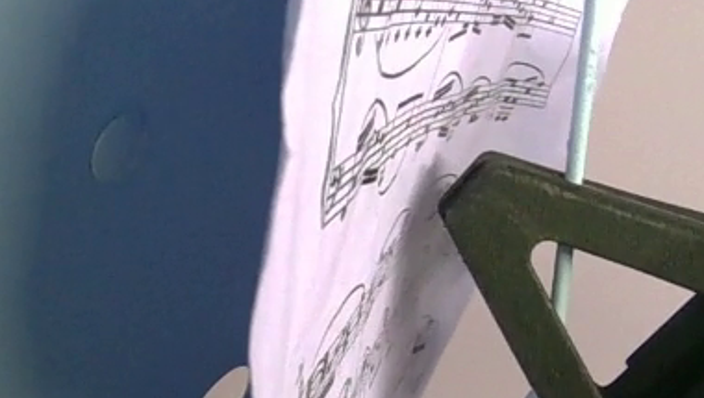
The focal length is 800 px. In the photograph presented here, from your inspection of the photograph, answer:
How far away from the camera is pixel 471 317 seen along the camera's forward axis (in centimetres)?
69.8

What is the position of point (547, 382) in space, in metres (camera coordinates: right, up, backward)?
(0.034, -0.032, -0.141)

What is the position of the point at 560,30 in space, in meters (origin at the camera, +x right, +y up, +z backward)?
(0.039, 0.032, -0.162)

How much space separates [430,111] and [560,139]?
0.072 m

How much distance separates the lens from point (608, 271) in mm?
645

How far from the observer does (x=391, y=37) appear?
0.322 feet

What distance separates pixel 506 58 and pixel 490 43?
0.011m

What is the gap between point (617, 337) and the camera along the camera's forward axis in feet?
2.099

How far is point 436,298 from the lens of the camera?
0.532 feet

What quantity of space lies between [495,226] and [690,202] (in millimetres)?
519

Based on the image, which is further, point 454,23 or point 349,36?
point 454,23

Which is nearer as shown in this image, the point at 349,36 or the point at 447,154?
the point at 349,36

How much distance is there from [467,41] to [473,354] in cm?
60.2

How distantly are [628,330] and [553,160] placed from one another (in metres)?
0.495

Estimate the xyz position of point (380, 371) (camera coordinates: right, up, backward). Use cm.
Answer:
(0.5, -3.2, -14.6)

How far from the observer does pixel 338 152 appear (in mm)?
92

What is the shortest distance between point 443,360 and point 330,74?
0.653m

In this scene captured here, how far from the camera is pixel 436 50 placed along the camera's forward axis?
11.3cm

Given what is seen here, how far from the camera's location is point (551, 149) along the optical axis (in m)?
0.180

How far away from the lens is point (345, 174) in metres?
0.096
